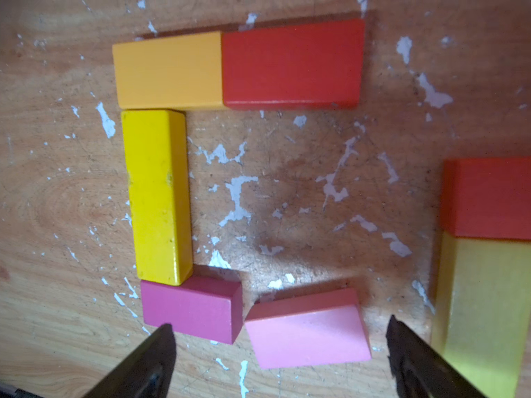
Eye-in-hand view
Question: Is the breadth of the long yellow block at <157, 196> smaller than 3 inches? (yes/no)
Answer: Yes

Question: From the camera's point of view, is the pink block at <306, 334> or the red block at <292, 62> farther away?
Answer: The pink block, it's more distant.

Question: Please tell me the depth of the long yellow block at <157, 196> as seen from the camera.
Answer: The camera is 12.7 centimeters from the long yellow block at <157, 196>.

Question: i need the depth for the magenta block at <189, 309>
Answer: Around 13.4 centimeters.

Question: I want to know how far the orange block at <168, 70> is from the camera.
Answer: Roughly 11.2 centimeters.

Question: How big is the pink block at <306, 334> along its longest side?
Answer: around 6.1 centimeters

